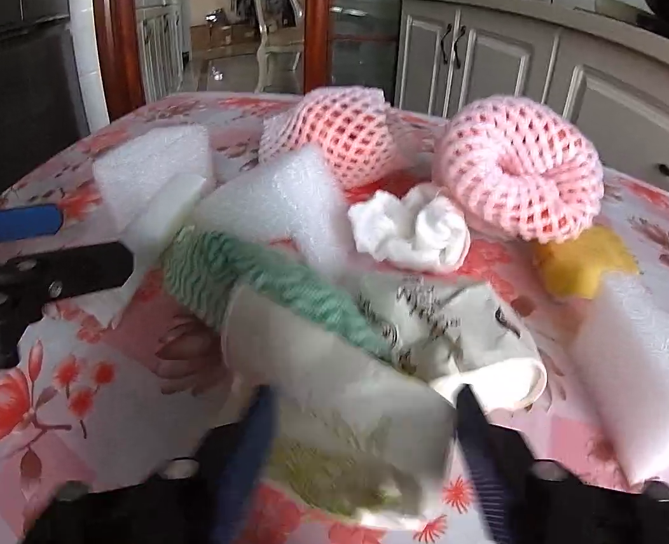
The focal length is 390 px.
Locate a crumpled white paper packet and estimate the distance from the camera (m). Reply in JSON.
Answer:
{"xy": [354, 419], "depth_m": 0.108}

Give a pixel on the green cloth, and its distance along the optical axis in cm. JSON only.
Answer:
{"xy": [271, 278], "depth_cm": 14.8}

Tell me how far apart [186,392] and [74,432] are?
0.064m

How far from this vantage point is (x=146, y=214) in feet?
0.628

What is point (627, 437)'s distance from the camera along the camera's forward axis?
0.124 meters

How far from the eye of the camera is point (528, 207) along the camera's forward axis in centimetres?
17.9

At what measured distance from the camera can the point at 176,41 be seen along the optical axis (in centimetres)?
263.1

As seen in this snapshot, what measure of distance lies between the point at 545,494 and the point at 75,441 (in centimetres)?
18.7

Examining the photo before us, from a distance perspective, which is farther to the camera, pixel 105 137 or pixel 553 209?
pixel 105 137

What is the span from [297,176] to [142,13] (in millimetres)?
1903

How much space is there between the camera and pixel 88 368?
0.174 m

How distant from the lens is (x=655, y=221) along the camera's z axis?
0.297 meters

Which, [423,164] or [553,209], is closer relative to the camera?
[553,209]

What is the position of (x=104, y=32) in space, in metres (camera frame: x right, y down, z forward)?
(-0.771, -0.799, 0.951)

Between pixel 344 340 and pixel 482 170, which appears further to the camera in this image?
pixel 482 170

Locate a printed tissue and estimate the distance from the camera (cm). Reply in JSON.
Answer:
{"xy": [450, 323], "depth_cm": 13.4}

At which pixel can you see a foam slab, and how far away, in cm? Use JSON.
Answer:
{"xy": [654, 375], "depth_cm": 11.4}

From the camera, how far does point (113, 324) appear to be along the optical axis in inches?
7.65

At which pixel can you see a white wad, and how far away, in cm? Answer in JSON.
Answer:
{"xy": [413, 228], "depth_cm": 20.7}

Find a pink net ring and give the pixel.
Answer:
[521,176]

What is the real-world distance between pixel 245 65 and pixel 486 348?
4.237 m

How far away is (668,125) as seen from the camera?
1.383 ft

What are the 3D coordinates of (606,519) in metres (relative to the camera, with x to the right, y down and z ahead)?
(0.055, 0.050, 0.054)
